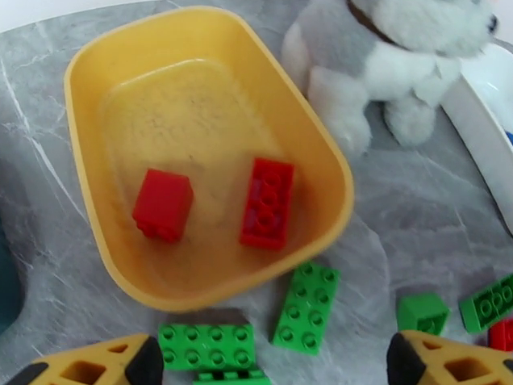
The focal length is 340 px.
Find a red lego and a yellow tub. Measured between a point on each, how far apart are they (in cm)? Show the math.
Red lego: pixel (164, 201), depth ~ 22.1 cm
Yellow tub: pixel (180, 92), depth ~ 30.3 cm
Difference across the image ~ 9.9 cm
Depth difference = 30.3 - 22.1 = 8.2 cm
Total distance = sqrt(difference across the image**2 + depth difference**2) = sqrt(9.9**2 + 8.2**2) = 12.9 cm
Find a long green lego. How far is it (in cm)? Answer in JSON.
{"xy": [301, 328], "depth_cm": 21.1}
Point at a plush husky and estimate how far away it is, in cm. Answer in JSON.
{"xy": [385, 39], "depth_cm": 21.3}
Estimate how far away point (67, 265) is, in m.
0.221
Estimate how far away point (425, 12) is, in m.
0.166
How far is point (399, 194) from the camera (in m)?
0.290
